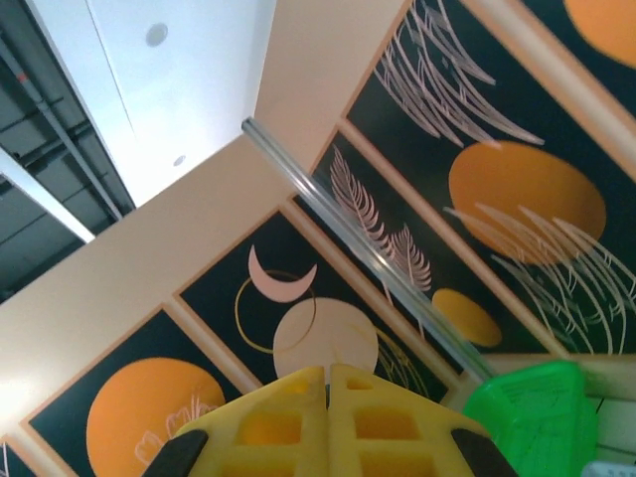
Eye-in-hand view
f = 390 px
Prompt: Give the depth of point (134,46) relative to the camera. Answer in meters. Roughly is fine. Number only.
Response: 2.01

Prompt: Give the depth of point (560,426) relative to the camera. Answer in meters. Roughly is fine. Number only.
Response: 0.75

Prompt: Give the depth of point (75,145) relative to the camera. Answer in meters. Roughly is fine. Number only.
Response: 2.51

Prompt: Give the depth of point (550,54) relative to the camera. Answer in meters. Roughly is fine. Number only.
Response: 0.42

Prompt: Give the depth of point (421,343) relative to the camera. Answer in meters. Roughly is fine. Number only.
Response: 0.98

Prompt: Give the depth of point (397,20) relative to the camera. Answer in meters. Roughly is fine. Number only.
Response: 0.52

